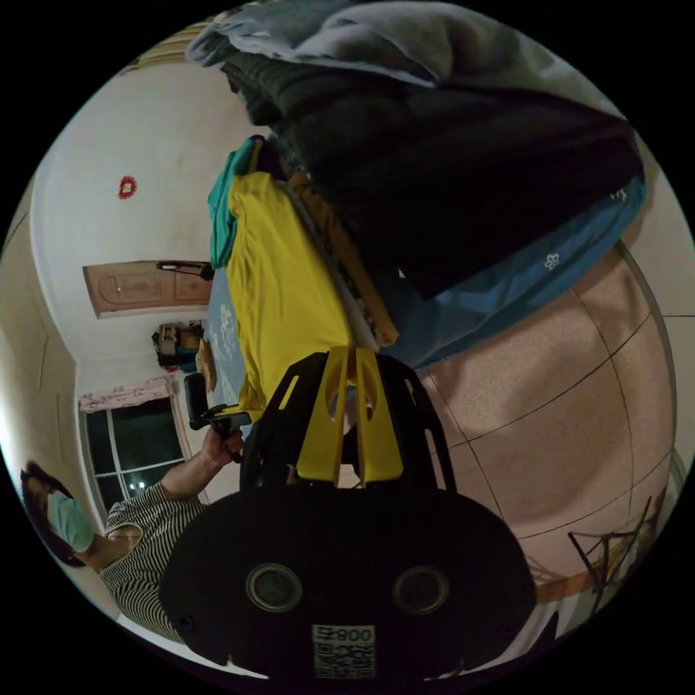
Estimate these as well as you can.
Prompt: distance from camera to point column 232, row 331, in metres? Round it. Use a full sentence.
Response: The distance between the lens and point column 232, row 331 is 1.06 m.

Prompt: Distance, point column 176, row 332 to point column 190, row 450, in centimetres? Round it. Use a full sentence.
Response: The direct distance between point column 176, row 332 and point column 190, row 450 works out to 251 cm.

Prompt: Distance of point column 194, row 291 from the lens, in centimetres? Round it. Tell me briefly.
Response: The depth of point column 194, row 291 is 315 cm.

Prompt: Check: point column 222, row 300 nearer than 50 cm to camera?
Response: no

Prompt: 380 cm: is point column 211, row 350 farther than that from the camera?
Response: no

